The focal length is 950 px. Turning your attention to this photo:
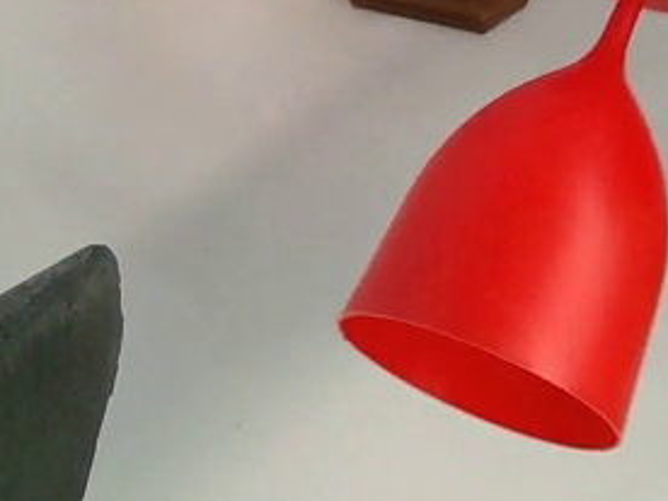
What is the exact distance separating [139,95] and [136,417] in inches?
7.81

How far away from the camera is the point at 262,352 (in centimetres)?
49.4

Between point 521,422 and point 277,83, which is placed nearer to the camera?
point 521,422

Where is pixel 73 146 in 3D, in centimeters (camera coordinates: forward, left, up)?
(55.0, 14.8, 6.1)

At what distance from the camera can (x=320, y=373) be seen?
1.604 feet

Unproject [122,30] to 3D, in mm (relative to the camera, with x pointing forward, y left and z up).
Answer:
(594, 133, 139)

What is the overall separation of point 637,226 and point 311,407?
262 mm

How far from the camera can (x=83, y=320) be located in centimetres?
13.6

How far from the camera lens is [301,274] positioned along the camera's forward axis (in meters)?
0.515

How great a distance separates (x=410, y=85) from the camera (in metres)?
0.581

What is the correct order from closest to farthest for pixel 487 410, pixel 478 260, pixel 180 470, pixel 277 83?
pixel 478 260 < pixel 487 410 < pixel 180 470 < pixel 277 83

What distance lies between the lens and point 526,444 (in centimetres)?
47.4

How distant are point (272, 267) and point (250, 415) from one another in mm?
82

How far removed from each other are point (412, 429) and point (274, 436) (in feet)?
0.222

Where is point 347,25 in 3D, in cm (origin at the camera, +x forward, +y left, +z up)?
(60.3, -0.9, 14.6)

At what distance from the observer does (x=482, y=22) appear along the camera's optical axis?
0.599 m

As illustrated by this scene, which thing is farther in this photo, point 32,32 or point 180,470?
point 32,32

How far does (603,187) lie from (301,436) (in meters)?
0.264

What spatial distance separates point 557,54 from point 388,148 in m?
0.138

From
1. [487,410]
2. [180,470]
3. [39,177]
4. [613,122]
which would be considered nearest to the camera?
[613,122]

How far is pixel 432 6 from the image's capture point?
0.597m

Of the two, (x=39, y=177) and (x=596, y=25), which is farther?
(x=596, y=25)

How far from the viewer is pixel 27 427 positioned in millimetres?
118
